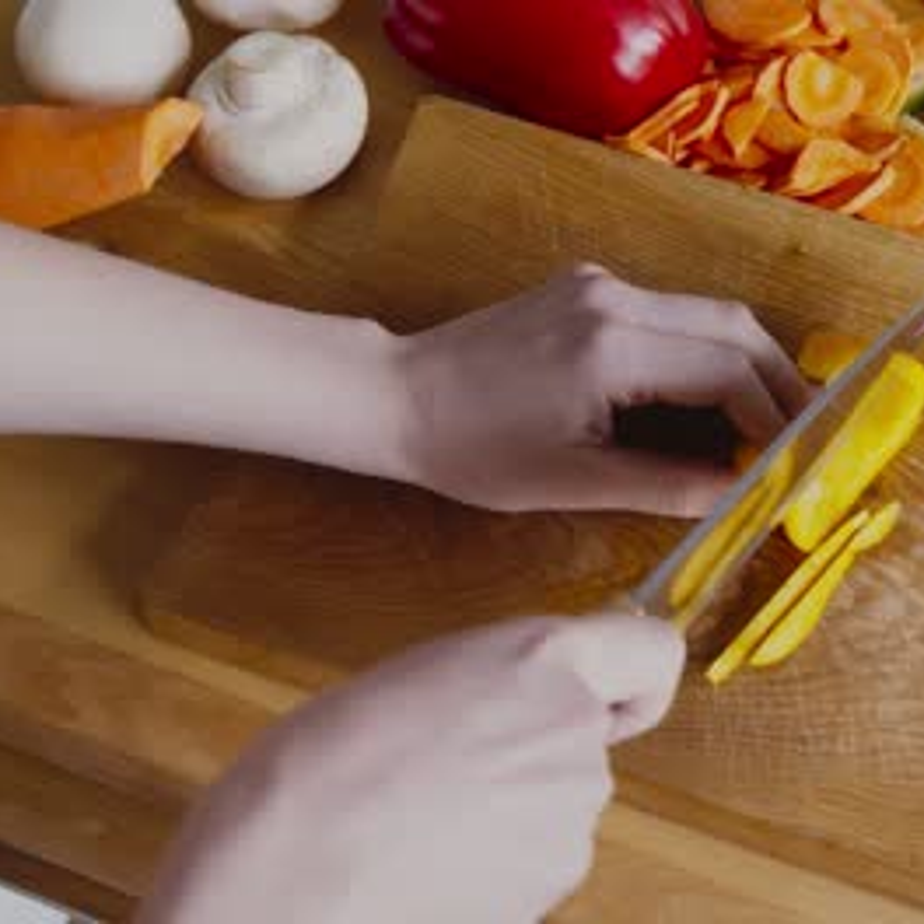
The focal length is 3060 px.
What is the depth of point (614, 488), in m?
1.118
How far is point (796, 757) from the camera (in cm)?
109.8
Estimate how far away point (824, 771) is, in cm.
109.7
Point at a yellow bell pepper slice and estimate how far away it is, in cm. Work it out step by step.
Position in the image: (859, 449)
Edge pixels: (796, 547), (922, 365)
Size in the image = √((922 - 796)² + (547 - 365)²) = 221 px
Actual size ≈ 8.0 cm
Distance from the camera = focal length · actual size / size in the image = 3060 · 8.0 / 221 = 110.8 cm
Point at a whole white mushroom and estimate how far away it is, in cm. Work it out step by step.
Position in the image: (278, 113)
Edge pixels: (194, 148), (362, 85)
Size in the image = √((362 - 194)² + (148 - 85)²) = 179 px
Actual size ≈ 7.1 cm
Distance from the camera = focal length · actual size / size in the image = 3060 · 7.1 / 179 = 121.4 cm
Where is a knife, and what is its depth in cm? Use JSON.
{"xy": [778, 474], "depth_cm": 106.3}
